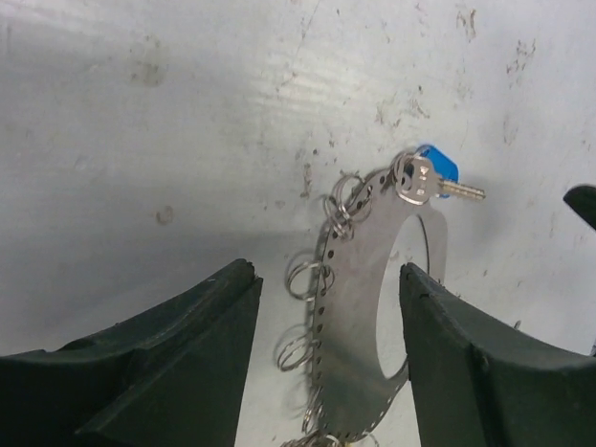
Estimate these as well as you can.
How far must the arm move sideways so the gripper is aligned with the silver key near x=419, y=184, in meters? 0.048 meters to the right
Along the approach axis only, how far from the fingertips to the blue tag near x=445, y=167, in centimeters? 9.6 centimeters
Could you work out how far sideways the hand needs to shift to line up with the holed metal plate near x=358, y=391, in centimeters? 1.6 centimeters to the right
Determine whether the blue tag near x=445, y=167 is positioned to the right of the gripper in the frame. yes
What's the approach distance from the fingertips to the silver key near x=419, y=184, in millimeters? 80 millimeters
